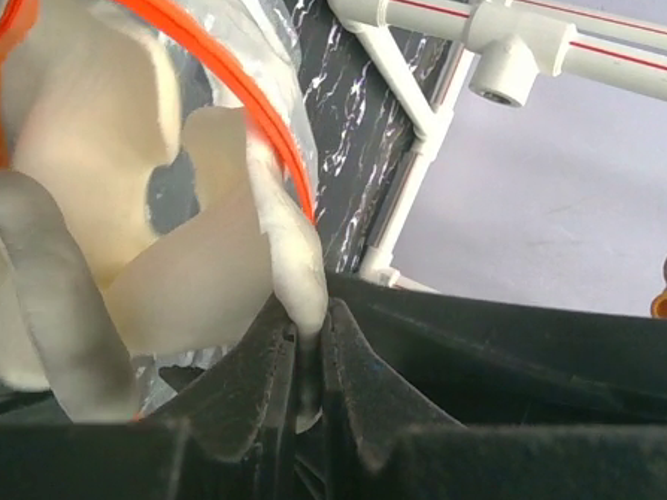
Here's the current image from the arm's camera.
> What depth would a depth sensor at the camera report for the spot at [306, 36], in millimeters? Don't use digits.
Four hundred seventy millimetres
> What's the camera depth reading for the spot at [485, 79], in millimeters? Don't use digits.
Four hundred eleven millimetres
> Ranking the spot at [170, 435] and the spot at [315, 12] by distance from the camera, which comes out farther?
The spot at [315, 12]
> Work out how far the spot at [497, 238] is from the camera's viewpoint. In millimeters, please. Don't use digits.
Eight hundred forty-two millimetres
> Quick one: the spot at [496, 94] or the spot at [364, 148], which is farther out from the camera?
The spot at [364, 148]
